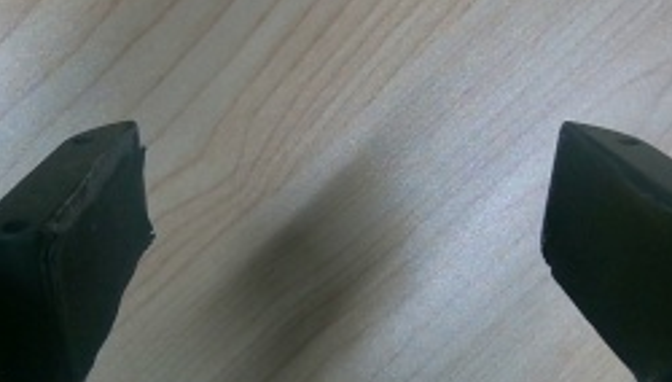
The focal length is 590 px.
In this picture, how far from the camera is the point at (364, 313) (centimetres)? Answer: about 14.3 centimetres
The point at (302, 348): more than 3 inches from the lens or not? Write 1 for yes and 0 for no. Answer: 1
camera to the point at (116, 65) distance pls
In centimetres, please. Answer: about 13.7 centimetres
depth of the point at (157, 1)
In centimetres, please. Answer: about 13.9 centimetres
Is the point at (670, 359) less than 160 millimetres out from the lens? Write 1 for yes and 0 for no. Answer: 1
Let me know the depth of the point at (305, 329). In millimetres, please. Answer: about 141 millimetres
